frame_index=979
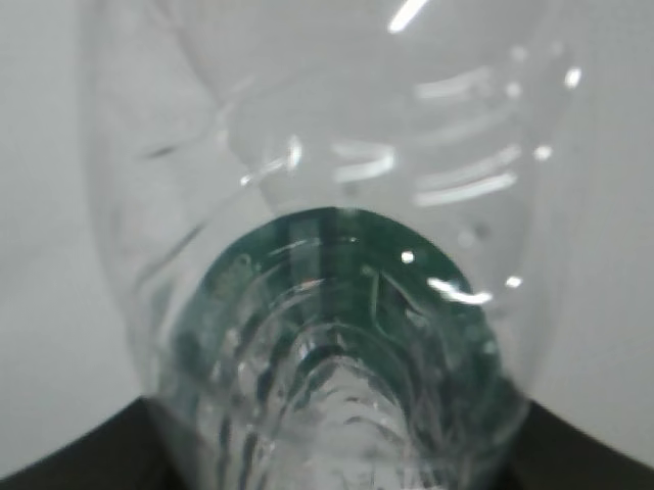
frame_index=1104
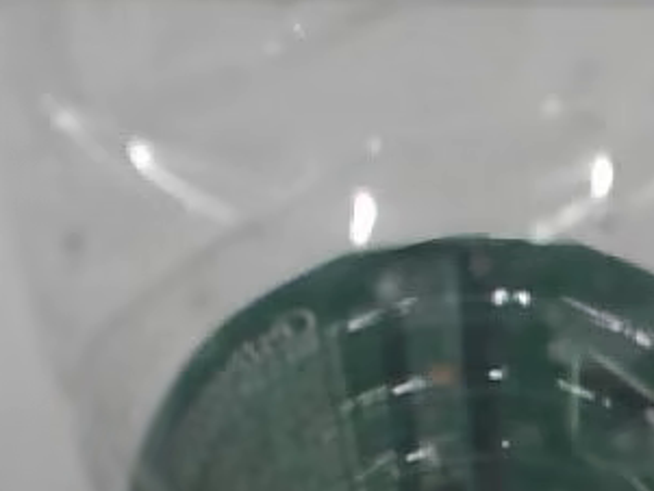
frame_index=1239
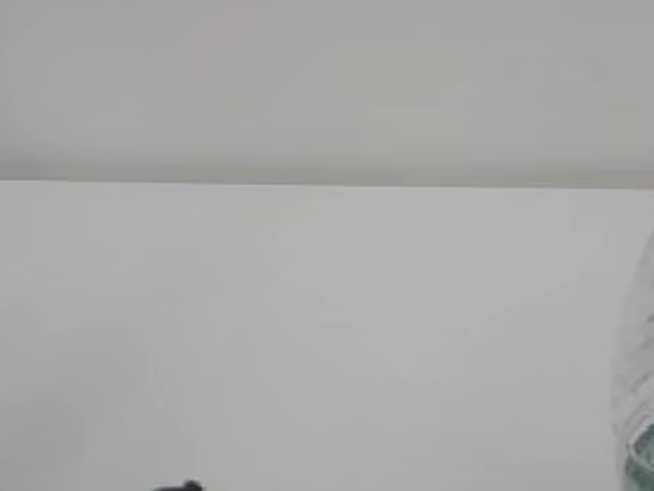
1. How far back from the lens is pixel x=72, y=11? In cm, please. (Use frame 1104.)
39.9
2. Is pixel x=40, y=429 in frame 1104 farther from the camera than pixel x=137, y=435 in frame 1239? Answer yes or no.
No
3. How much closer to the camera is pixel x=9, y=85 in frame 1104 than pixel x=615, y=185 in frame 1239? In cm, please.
15.6
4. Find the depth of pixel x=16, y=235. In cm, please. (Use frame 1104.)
28.4
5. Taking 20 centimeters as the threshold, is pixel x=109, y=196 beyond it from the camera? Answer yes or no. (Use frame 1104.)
Yes
